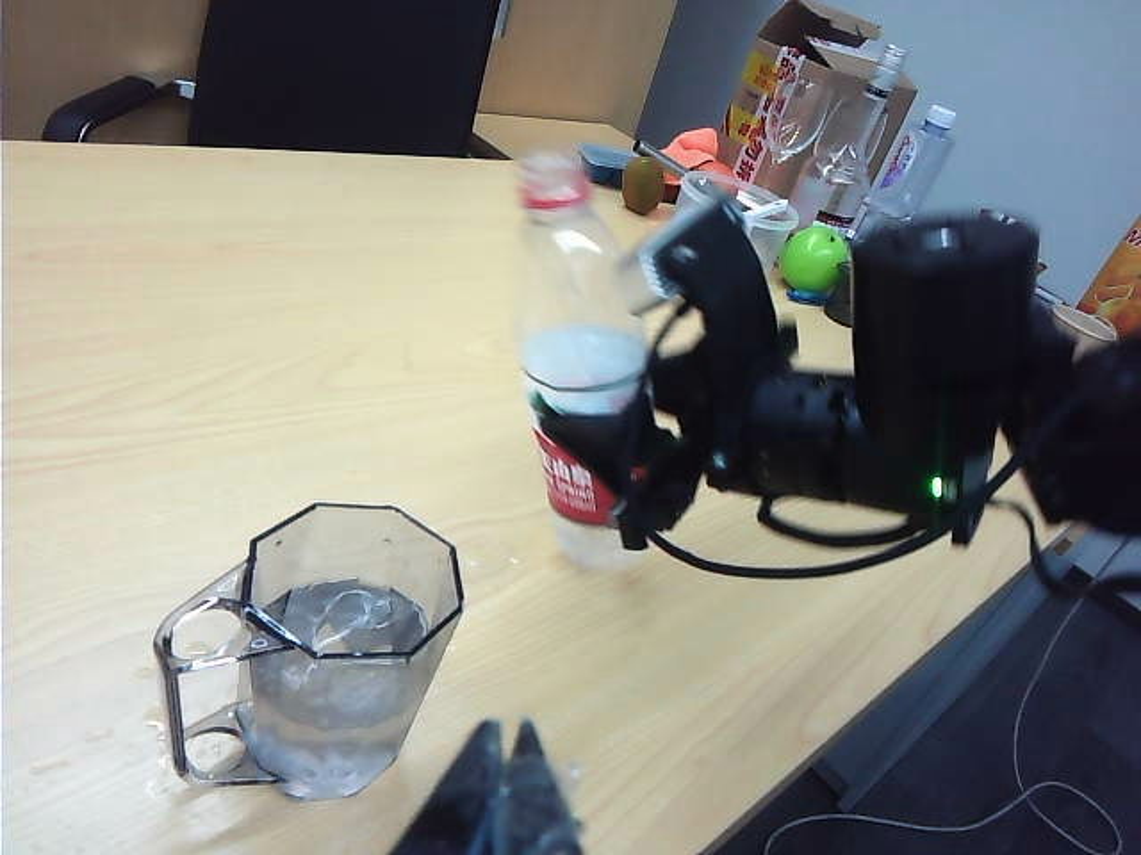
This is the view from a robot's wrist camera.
The real-world width of the mug at (343, 597) is close to 9cm.
The image puts the mug at (343, 597) at a depth of 34cm.
The direct distance between the bottle at (580, 339) and the mug at (343, 597) works out to 15cm.
